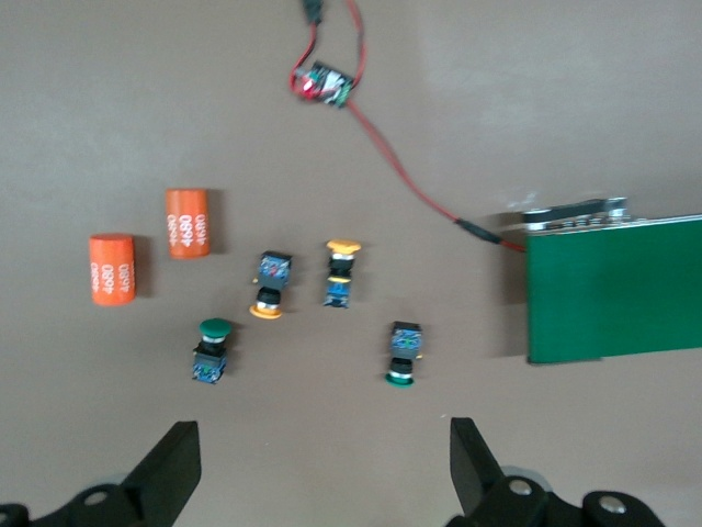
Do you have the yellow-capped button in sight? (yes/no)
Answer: Yes.
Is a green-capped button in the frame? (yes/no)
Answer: Yes.
